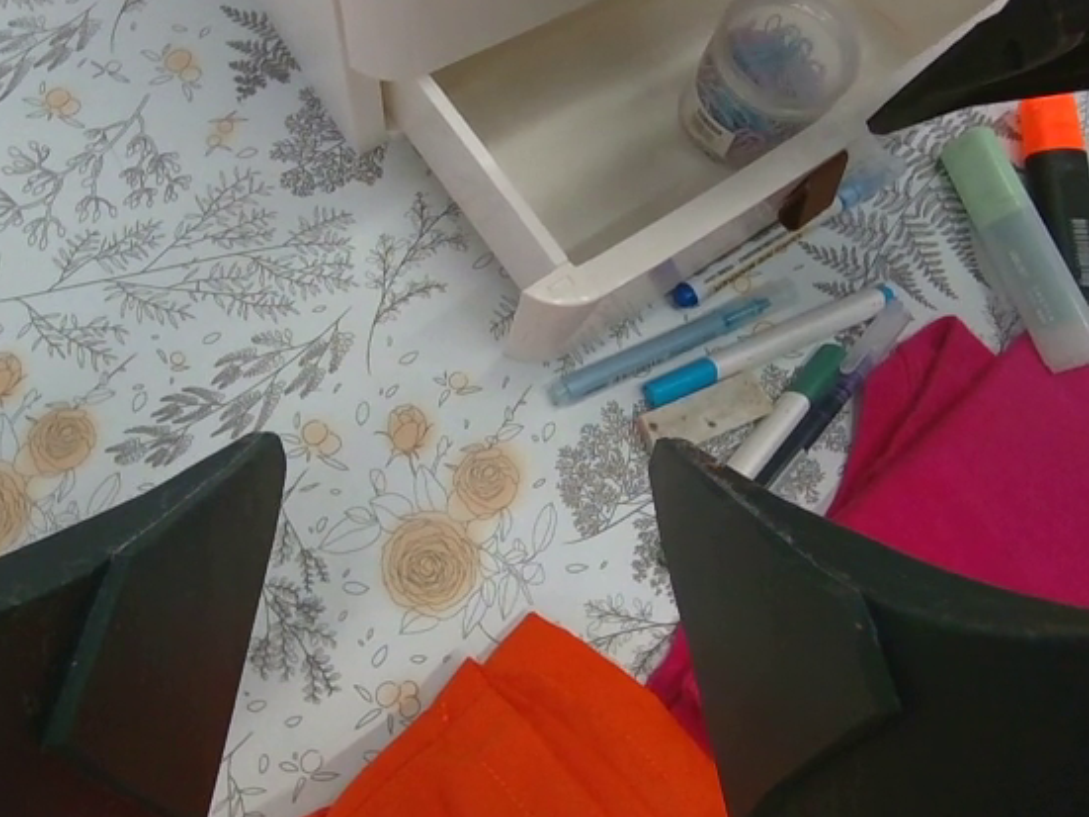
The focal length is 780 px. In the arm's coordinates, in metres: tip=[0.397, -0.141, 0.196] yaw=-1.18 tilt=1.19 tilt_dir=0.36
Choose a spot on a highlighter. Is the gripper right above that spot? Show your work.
Highlighter: pixel (1030, 272)
Going straight down, the gripper lands at: (443, 534)
Gap right in the image: about 0.256 m
Gap up in the image: about 0.111 m
Image right, in the arm's axes = (cos(yaw), sin(yaw)) = (cos(-1.18), sin(-1.18)) = (0.381, -0.925)
Image up, in the arm's axes = (-sin(yaw), cos(yaw)) = (0.925, 0.381)
Move = gap right * image right + gap up * image up = 0.256 * (0.381, -0.925) + 0.111 * (0.925, 0.381) = (0.200, -0.195) m
Target = tip + move = (0.397, -0.141) + (0.200, -0.195) = (0.597, -0.336) m
Distance to move = sqrt(0.200^2 + (-0.195)^2) = 0.279 m
Lined up (within 0.02 m)? 0.279 >= 0.02, so no
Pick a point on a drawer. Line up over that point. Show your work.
Drawer: pixel (548, 133)
Going straight down, the gripper lands at: (443, 534)
Gap right in the image: about 0.047 m
Gap up in the image: about 0.185 m
Image right, in the arm's axes = (cos(yaw), sin(yaw)) = (cos(-1.18), sin(-1.18)) = (0.381, -0.925)
Image up, in the arm's axes = (-sin(yaw), cos(yaw)) = (0.925, 0.381)
Move = gap right * image right + gap up * image up = 0.047 * (0.381, -0.925) + 0.185 * (0.925, 0.381) = (0.189, 0.027) m
Target = tip + move = (0.397, -0.141) + (0.189, 0.027) = (0.586, -0.114) m
Distance to move = sqrt(0.189^2 + 0.027^2) = 0.191 m
Already lined up (within 0.02 m)? 0.191 >= 0.02, so no
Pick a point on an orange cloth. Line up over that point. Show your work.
Orange cloth: pixel (538, 736)
Going straight down, the gripper lands at: (443, 534)
Gap right in the image: about 0.033 m
Gap up in the image: about -0.071 m
Image right, in the arm's axes = (cos(yaw), sin(yaw)) = (cos(-1.18), sin(-1.18)) = (0.381, -0.925)
Image up, in the arm's axes = (-sin(yaw), cos(yaw)) = (0.925, 0.381)
Move = gap right * image right + gap up * image up = 0.033 * (0.381, -0.925) + (-0.071) * (0.925, 0.381) = (-0.053, -0.058) m
Target = tip + move = (0.397, -0.141) + (-0.053, -0.058) = (0.344, -0.199) m
Distance to move = sqrt((-0.053)^2 + (-0.058)^2) = 0.079 m
Already lined up (within 0.02 m)? 0.079 >= 0.02, so no
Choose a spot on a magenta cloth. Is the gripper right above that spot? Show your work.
Magenta cloth: pixel (983, 471)
Going straight down, the gripper lands at: (443, 534)
Gap right in the image: about 0.222 m
Gap up in the image: about 0.024 m
Image right, in the arm's axes = (cos(yaw), sin(yaw)) = (cos(-1.18), sin(-1.18)) = (0.381, -0.925)
Image up, in the arm's axes = (-sin(yaw), cos(yaw)) = (0.925, 0.381)
Move = gap right * image right + gap up * image up = 0.222 * (0.381, -0.925) + 0.024 * (0.925, 0.381) = (0.107, -0.196) m
Target = tip + move = (0.397, -0.141) + (0.107, -0.196) = (0.504, -0.337) m
Distance to move = sqrt(0.107^2 + (-0.196)^2) = 0.223 m
Lined up (within 0.02 m)? 0.223 >= 0.02, so no
